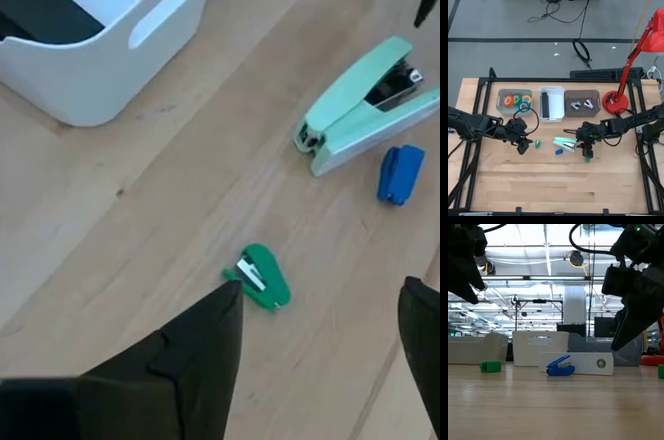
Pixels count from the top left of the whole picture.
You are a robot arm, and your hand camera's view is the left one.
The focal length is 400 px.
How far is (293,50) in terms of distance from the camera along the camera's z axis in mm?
285

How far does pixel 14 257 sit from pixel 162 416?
18.9cm

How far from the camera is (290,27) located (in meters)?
0.290

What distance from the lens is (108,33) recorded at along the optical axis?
6.80 inches

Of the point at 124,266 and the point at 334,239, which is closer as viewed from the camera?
the point at 124,266

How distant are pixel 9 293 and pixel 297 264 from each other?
0.154 metres

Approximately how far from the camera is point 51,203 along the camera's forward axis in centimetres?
23.0

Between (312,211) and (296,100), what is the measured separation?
81 mm

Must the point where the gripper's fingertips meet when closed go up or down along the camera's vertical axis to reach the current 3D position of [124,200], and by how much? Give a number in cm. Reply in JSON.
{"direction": "up", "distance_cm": 3.1}

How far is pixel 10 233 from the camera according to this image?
222 millimetres

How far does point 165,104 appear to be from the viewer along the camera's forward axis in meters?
0.257

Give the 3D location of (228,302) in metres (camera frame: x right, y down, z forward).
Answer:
(0.002, 0.019, 0.090)

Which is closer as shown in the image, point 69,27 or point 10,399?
point 10,399

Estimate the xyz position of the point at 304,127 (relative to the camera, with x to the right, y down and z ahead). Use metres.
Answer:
(0.054, -0.059, 0.247)

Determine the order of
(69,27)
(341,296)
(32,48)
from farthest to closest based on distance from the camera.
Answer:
1. (341,296)
2. (69,27)
3. (32,48)

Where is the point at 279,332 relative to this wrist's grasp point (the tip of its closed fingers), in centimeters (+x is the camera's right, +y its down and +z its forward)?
(0.7, 4.5, 11.9)

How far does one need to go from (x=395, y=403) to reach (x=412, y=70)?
8.94 inches

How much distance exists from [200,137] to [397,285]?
0.523ft

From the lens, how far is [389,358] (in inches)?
9.04

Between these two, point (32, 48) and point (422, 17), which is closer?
point (32, 48)

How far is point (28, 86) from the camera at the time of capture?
216 mm

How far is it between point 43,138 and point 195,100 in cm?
9.1

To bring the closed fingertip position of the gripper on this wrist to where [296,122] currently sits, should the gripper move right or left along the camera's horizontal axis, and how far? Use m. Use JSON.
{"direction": "right", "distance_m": 0.026}

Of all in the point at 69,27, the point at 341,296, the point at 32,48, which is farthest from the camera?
the point at 341,296

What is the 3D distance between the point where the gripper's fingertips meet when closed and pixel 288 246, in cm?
13.6

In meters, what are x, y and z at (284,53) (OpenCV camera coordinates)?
(0.047, -0.120, 0.283)

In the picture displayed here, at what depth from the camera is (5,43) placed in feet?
0.579
